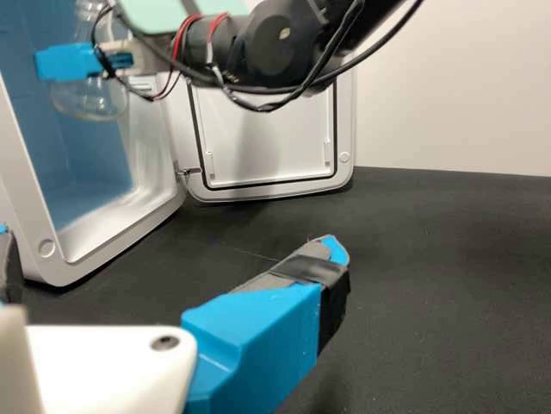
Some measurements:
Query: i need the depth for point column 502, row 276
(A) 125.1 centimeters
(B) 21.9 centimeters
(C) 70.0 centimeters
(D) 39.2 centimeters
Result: (D)
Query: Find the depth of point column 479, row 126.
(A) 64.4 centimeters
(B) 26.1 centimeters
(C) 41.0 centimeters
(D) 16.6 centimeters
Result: (A)
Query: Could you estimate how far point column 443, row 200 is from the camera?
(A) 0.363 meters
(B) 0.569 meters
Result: (B)
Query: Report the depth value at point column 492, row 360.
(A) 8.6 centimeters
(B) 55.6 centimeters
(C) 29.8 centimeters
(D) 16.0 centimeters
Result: (C)
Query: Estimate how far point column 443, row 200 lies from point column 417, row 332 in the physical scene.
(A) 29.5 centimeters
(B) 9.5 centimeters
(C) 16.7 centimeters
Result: (A)
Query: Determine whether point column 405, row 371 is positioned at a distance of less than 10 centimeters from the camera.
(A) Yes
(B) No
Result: (B)
